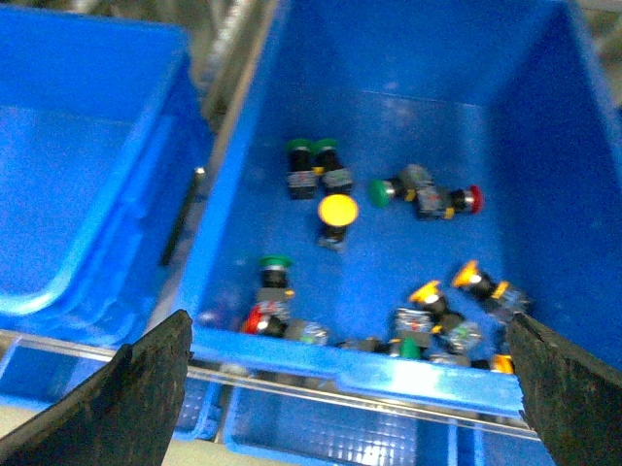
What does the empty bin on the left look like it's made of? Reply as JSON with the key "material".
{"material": "plastic"}
Depth check: is the surface at (513,272) in front of the surface at (454,157) from the camera's point of view? Answer yes or no.
yes
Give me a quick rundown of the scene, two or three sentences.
A blue bin holds a scattering of small parts with dark bodies and green, red, yellow or orange caps. Another blue bin sits to its left and looks empty. Dark gripper fingers show at the bottom corners of the view.
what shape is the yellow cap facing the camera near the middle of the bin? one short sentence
It is round, like a disc.
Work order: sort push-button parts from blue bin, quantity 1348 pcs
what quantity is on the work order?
1348 pcs
